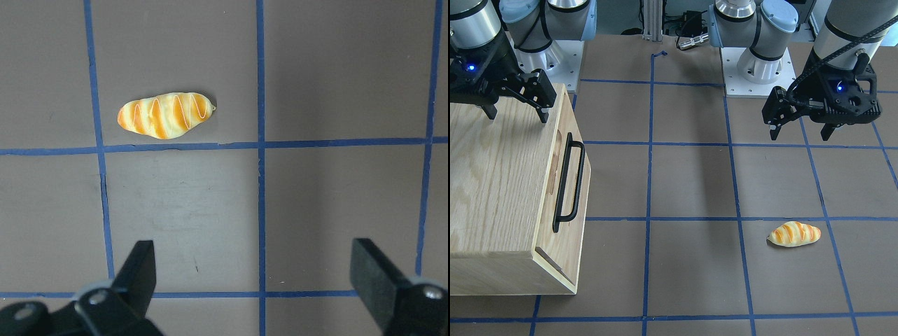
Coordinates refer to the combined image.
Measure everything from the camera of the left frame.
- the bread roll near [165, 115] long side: 0.134 m
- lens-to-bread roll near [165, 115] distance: 0.440 m
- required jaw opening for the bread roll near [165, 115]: 0.062 m
